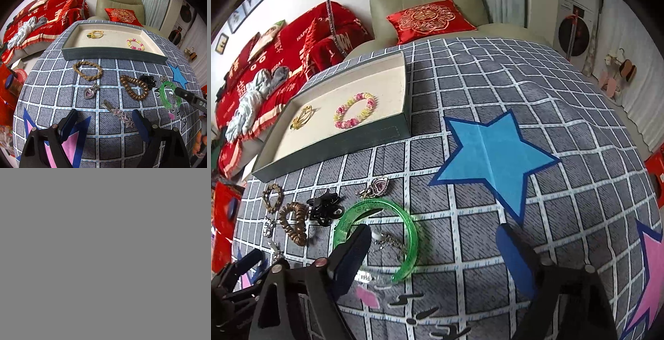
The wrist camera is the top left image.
Along the camera's viewing axis, the grey tray at (113, 53) is 0.166 meters out.
Pixel (60, 78) appears at a camera distance of 0.149 meters.
By my estimate, the star hair clip at (118, 113) is 0.122 meters from the camera.
The heart pendant at (89, 93) appears at a camera distance of 0.135 meters.
